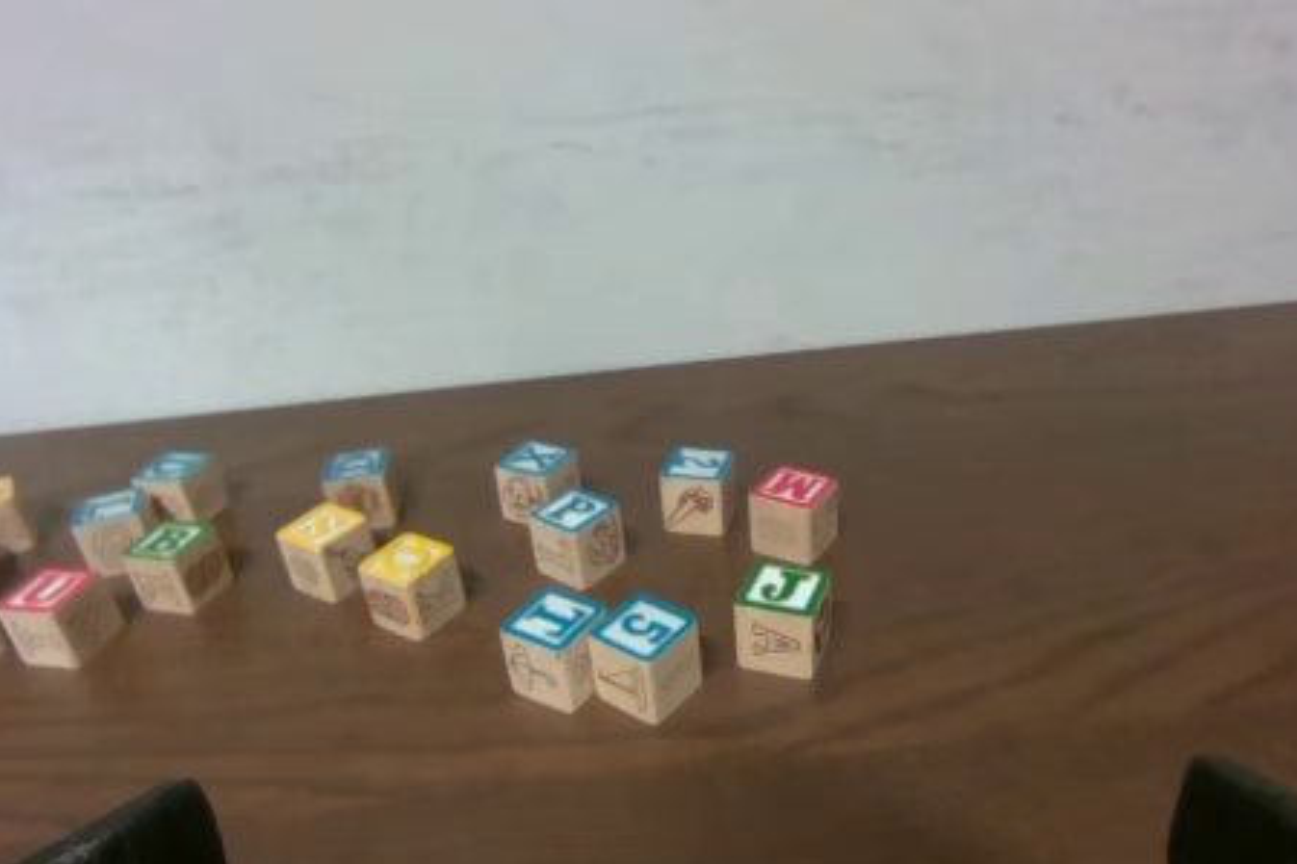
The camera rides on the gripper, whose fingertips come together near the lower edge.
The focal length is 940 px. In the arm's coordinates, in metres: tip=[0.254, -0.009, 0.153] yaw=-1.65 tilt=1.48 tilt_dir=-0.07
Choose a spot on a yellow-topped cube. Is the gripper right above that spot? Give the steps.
Yellow-topped cube: at (411, 588)
Going straight down, the gripper lands: below the picture
Gap right in the picture ≈ -0.120 m
Gap up in the picture ≈ 0.246 m
Picture right, in the arm's axes = (cos(yaw), sin(yaw)) = (cos(-1.65), sin(-1.65)) = (-0.079, -0.997)
Picture up, in the arm's axes = (-sin(yaw), cos(yaw)) = (0.997, -0.079)
Move = gap right * picture right + gap up * picture up = -0.120 * (-0.079, -0.997) + 0.246 * (0.997, -0.079) = (0.255, 0.100) m
Goal = tip + move = (0.254, -0.009) + (0.255, 0.100) = (0.509, 0.091) m
Length of the move = sqrt(0.255^2 + 0.100^2) = 0.274 m
Lined up (within 0.02 m)? 0.274 >= 0.02, so no
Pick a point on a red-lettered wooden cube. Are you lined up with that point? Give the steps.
Red-lettered wooden cube: at (59, 611)
Going straight down, the gripper lands: below the picture
Gap right in the picture ≈ -0.266 m
Gap up in the picture ≈ 0.243 m
Picture right, in the arm's axes = (cos(yaw), sin(yaw)) = (cos(-1.65), sin(-1.65)) = (-0.079, -0.997)
Picture up, in the arm's axes = (-sin(yaw), cos(yaw)) = (0.997, -0.079)
Move = gap right * picture right + gap up * picture up = -0.266 * (-0.079, -0.997) + 0.243 * (0.997, -0.079) = (0.263, 0.246) m
Goal = tip + move = (0.254, -0.009) + (0.263, 0.246) = (0.517, 0.237) m
Length of the move = sqrt(0.263^2 + 0.246^2) = 0.360 m
Lined up (within 0.02 m)? 0.360 >= 0.02, so no
